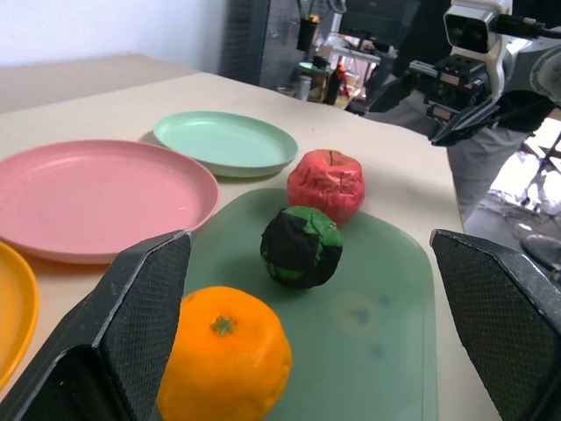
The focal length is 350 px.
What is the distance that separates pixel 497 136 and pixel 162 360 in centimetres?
103.6

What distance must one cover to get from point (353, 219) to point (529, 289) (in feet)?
1.019

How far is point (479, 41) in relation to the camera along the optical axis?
291 mm

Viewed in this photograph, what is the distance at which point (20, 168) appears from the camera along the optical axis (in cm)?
30.7

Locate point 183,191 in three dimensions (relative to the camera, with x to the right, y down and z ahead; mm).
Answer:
(-97, -21, 348)

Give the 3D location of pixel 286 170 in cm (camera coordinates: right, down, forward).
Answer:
(0.7, -5.4, 45.4)

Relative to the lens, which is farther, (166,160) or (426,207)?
(426,207)

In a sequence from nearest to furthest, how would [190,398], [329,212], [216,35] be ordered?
[190,398]
[329,212]
[216,35]

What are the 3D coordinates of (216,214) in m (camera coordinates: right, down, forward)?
(-0.061, 0.002, 0.332)

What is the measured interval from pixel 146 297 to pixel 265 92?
78.2 centimetres

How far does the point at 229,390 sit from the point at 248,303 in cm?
4.4

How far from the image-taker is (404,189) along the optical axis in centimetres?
47.5

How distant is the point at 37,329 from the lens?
198mm

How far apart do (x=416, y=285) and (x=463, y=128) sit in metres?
0.149

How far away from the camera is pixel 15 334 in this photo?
18.8cm

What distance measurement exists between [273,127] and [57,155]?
297 mm

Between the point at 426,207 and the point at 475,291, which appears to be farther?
the point at 426,207

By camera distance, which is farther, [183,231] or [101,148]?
[101,148]

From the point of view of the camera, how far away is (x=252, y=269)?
0.276m

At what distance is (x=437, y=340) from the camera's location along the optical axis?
251 mm

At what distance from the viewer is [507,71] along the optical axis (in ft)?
1.063

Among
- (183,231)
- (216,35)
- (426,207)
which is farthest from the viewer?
(216,35)

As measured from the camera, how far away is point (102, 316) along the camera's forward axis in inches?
2.33
